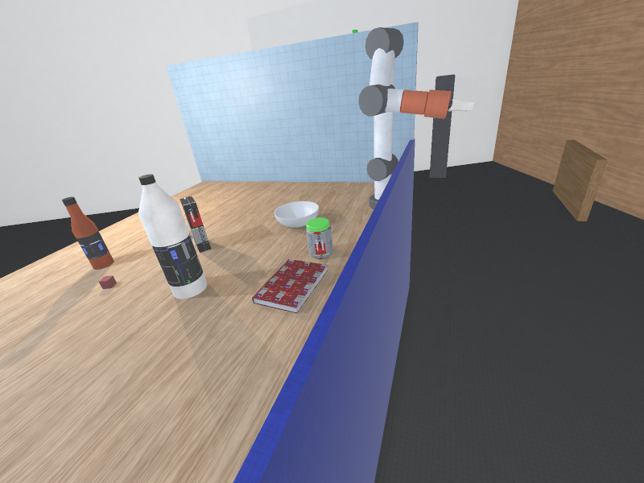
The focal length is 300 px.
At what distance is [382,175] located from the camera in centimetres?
105.8

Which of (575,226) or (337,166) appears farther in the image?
(575,226)

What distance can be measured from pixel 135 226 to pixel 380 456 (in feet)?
4.13

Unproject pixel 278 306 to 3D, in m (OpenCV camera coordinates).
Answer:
(-0.102, 0.150, 0.693)

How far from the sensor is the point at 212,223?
119.3 centimetres

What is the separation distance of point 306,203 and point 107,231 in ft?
2.77

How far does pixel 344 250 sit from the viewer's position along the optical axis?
2.937 ft

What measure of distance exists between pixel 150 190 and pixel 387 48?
752mm

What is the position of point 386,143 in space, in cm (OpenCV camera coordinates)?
(22.2, -33.5, 102.2)

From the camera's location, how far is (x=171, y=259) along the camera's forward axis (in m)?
0.71

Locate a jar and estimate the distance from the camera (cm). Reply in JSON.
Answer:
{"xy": [319, 237], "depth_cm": 82.8}

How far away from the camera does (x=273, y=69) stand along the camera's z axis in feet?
4.37

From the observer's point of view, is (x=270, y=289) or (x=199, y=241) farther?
(x=199, y=241)

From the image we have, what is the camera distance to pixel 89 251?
928 mm

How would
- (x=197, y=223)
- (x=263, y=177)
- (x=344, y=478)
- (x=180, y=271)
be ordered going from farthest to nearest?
(x=263, y=177), (x=197, y=223), (x=180, y=271), (x=344, y=478)

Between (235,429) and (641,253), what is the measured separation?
2326mm

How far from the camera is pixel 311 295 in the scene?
2.387 feet

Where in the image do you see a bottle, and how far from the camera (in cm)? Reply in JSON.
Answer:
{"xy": [171, 240], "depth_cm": 69.5}

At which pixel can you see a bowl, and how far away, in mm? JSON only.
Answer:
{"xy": [296, 212], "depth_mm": 1151}

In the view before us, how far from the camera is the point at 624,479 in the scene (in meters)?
0.83

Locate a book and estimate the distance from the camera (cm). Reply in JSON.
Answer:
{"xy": [291, 286], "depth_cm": 73.9}
